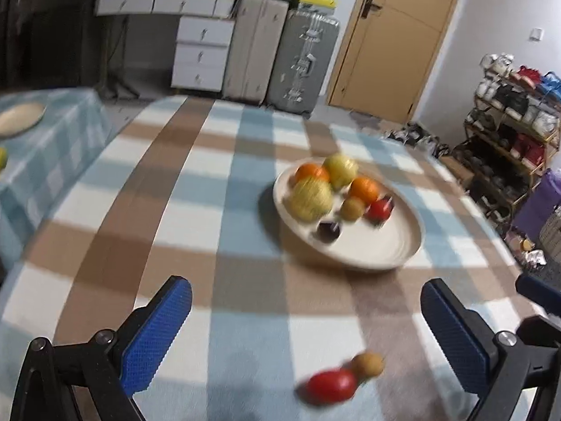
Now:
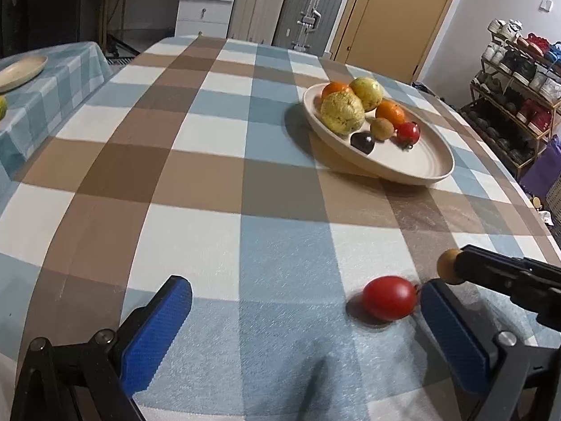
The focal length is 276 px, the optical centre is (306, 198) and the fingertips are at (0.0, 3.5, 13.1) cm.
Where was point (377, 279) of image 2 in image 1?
[323, 371]
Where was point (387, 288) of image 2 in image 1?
[331, 379]
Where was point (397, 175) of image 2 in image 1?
[357, 266]
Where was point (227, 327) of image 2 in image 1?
[197, 404]
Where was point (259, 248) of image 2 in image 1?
[224, 342]
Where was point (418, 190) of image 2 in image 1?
[382, 273]
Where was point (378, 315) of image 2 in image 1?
[322, 400]
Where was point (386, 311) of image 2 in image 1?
[329, 397]
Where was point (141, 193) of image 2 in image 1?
[128, 284]
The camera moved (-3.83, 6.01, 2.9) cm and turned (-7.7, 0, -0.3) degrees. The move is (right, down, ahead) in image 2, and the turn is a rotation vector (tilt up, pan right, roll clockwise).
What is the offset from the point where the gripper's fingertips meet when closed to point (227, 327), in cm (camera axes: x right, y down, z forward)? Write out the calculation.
Match in image 1: (197, 404)
Lens distortion: too large to triangulate
Depth ≈ 15.1 cm
Right of the camera ≈ -4.8 cm
Down from the camera ≈ 7.9 cm
Offset = (right, down, depth) - fingertips = (-4.8, 7.9, 15.1) - (0.0, 3.5, 13.1) = (-4.8, 4.4, 2.0) cm
If I closed now, would that point be between the fingertips? no
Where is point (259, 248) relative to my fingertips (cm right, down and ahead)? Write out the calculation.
Match in image 1: (224, 342)
Lens distortion: too large to triangulate
Depth ≈ 20.0 cm
Right of the camera = (x - centre x) · depth / focal length = (259 - 306) · 20.0 / 276 = -3.4 cm
Down from the camera = (y - centre y) · depth / focal length = (248 - 198) · 20.0 / 276 = 3.6 cm
Offset = (right, down, depth) - fingertips = (-3.4, 3.6, 20.0) - (0.0, 3.5, 13.1) = (-3.4, 0.1, 6.9) cm
If I closed now, would that point be between the fingertips? no
